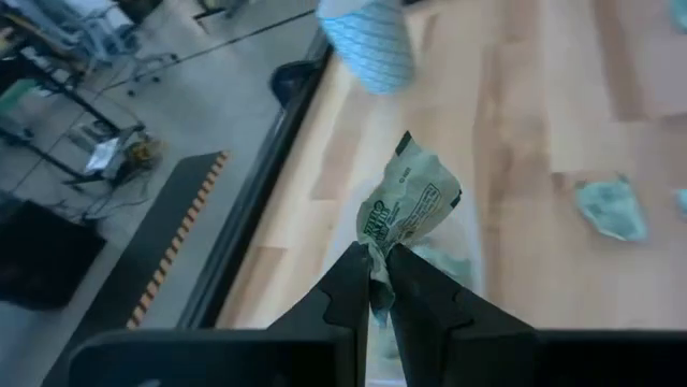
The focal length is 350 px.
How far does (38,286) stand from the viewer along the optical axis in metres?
1.939

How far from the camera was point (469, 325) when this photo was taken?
0.059m

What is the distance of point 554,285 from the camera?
8.44 inches

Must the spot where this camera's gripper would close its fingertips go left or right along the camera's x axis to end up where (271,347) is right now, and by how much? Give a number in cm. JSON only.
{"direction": "left", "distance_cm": 1.8}

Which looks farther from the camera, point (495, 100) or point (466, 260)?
point (495, 100)

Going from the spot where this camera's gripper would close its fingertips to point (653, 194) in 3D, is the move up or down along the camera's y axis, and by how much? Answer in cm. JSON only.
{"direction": "up", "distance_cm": 2.1}

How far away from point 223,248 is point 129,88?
412.2 centimetres

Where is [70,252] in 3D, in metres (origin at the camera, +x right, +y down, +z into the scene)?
(-1.671, 0.333, 2.078)

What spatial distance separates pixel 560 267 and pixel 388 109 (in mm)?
236

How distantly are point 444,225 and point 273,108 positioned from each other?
217.3 cm

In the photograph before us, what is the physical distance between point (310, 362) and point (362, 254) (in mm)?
61

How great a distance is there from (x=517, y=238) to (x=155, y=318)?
72.18 inches

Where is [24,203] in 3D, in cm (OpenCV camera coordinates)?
(-180.2, 3.7, 192.2)

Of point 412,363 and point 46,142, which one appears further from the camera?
point 46,142

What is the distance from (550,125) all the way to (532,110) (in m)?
0.024

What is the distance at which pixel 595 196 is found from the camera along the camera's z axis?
0.752 feet

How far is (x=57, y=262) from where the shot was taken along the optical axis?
2023 millimetres

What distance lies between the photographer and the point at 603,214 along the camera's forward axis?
22.1 cm

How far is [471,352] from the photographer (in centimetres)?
4.9

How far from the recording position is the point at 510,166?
10.88 inches

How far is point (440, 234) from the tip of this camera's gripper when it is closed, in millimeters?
172

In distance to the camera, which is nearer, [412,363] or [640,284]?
[412,363]

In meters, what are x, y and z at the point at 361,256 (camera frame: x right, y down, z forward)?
(0.004, 0.016, 0.093)

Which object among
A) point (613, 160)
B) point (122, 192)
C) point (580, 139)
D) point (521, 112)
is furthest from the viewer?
point (122, 192)

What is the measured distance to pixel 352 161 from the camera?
0.363m

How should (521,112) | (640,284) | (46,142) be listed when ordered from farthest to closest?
(46,142)
(521,112)
(640,284)

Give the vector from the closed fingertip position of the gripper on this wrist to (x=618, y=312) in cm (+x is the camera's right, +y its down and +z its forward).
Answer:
(14.2, 4.5, 8.3)
